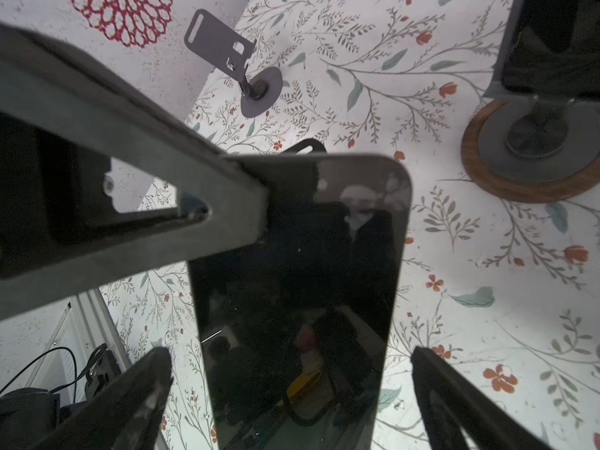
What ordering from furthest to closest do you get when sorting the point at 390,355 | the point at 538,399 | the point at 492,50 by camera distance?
1. the point at 492,50
2. the point at 390,355
3. the point at 538,399

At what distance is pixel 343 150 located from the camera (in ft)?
0.950

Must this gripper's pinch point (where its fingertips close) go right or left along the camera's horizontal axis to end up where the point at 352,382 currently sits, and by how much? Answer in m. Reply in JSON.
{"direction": "right", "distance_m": 0.025}

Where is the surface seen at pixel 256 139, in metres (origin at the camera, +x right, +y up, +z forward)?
(-0.065, 0.119, 0.369)

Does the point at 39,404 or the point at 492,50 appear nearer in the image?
the point at 492,50

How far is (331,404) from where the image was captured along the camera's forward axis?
0.346ft

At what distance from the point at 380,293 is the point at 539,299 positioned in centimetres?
16.5

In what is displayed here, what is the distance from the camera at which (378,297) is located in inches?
3.49

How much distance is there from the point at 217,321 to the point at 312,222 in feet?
0.157

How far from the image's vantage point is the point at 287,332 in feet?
0.302

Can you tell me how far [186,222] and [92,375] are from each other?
492mm

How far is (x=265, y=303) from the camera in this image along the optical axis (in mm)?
87

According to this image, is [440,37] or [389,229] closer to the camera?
[389,229]

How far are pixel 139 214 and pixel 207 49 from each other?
0.324m

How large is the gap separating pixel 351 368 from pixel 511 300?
157 millimetres

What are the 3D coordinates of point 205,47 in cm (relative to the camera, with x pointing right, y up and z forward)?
(-12.2, 21.5, 31.7)

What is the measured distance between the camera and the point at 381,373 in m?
0.101

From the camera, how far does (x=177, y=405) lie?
0.312 metres

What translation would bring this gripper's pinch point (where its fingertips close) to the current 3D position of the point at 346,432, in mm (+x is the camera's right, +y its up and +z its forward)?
(24, -36, 16)

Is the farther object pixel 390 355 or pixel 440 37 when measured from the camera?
pixel 440 37

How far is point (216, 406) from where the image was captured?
0.337ft

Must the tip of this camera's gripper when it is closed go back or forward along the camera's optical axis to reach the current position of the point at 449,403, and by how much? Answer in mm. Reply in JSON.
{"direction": "back", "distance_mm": 19}

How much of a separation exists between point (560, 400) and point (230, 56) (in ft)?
1.445

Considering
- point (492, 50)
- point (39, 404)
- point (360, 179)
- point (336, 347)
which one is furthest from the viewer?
point (39, 404)

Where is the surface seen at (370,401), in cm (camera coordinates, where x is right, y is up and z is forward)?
(2.9, -6.8, 10.6)

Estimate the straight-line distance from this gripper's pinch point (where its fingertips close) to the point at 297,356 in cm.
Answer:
0.3

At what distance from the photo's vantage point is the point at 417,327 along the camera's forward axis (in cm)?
20.9
